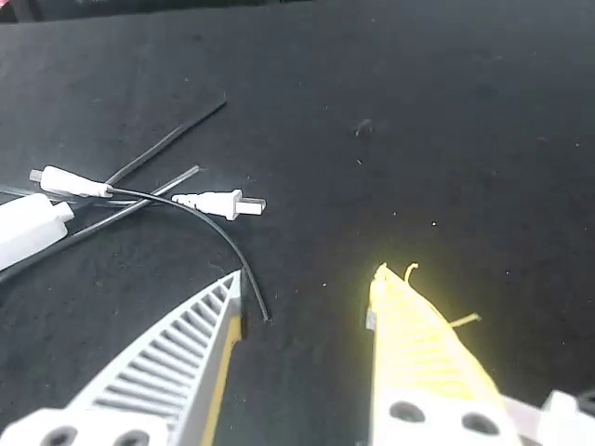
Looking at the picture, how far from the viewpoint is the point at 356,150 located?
284 millimetres

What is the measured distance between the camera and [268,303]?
8.62 inches

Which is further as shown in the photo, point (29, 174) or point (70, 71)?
point (70, 71)

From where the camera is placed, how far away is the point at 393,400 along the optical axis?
7.5 centimetres

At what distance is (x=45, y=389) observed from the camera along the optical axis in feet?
0.638

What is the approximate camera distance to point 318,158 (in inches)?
11.01

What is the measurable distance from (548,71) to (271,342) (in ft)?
0.976

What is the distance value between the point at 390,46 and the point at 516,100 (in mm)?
108

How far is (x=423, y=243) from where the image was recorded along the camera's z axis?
239 millimetres

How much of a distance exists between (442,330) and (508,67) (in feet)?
1.013

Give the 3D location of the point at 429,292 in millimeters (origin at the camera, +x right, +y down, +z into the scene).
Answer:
(74, 40, 221)

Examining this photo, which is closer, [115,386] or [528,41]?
[115,386]

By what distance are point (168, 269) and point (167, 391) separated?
15.6 cm

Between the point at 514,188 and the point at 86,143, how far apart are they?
0.282 metres

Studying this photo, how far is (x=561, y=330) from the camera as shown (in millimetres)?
207

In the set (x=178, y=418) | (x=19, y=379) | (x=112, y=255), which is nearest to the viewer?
(x=178, y=418)

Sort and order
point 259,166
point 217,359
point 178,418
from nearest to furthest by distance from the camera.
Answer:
point 178,418
point 217,359
point 259,166

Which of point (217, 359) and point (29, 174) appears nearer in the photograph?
point (217, 359)

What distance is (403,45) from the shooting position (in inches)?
13.92

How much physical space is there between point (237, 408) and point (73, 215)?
144mm

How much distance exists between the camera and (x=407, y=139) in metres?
0.288

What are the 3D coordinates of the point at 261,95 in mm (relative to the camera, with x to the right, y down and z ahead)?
(-19, -91, 321)

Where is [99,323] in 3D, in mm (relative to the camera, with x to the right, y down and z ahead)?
(-94, 54, 213)
